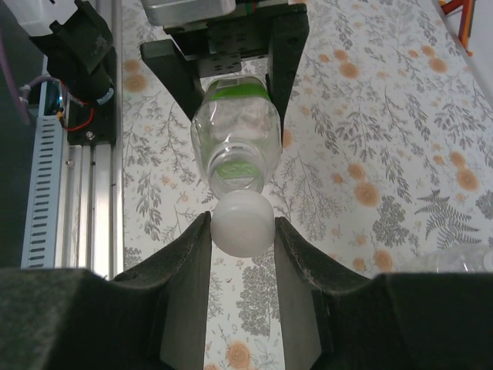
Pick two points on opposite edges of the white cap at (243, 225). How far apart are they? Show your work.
Physical size: about 3.3 cm
Endpoints: (243, 190), (243, 257)
Size in pixels = 257 - 190 = 67 px
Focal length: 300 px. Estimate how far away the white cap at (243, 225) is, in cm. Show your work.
Distance = focal length * physical size / size in pixels = 300 * 3.3 / 67 = 14.8 cm
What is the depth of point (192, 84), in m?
0.217
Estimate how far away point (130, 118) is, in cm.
50.0
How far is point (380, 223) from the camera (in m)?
0.476
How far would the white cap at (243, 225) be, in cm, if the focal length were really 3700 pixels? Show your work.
Distance = focal length * physical size / size in pixels = 3700 * 3.3 / 67 = 182.2 cm
